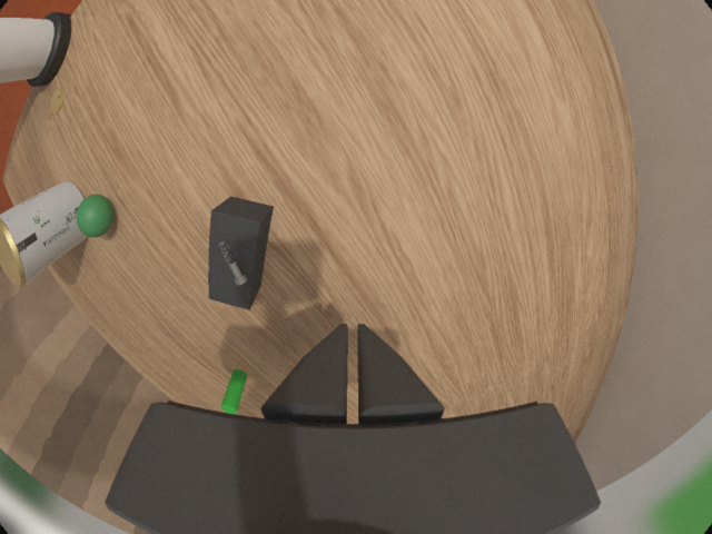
depth diff the point at (595, 312) - the ball at (95, 216): 0.122 m
the point at (352, 85) z-depth: 0.163 m
farther item, the point at (396, 112) vs the cylinder at (234, 392): The cylinder at (234, 392)
the bolt at (233, 263) depth: 0.180 m
farther from lens, the point at (152, 159) or the point at (303, 35): The point at (152, 159)
